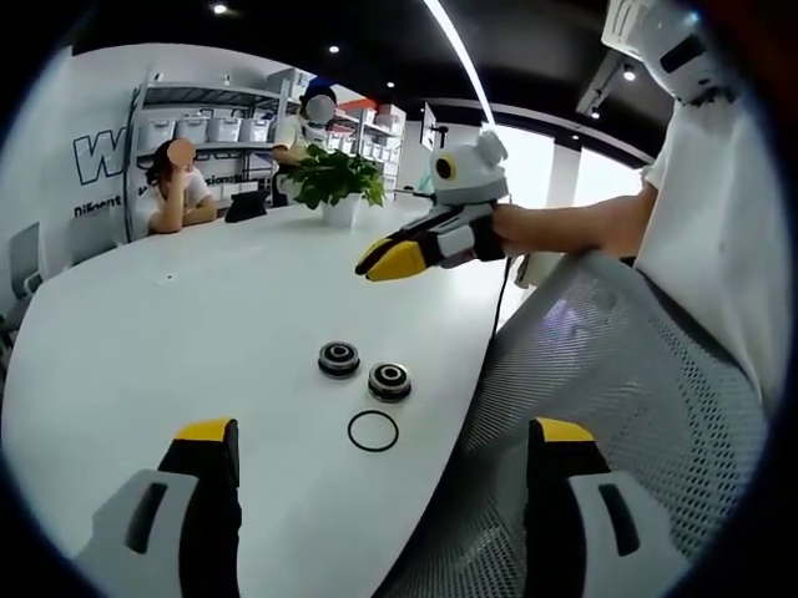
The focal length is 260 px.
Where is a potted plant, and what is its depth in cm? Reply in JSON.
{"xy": [337, 180], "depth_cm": 82.3}
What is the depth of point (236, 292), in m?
0.394
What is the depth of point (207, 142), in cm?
151.6
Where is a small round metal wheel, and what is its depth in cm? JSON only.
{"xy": [339, 360], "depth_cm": 26.0}
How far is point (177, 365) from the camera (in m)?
0.222
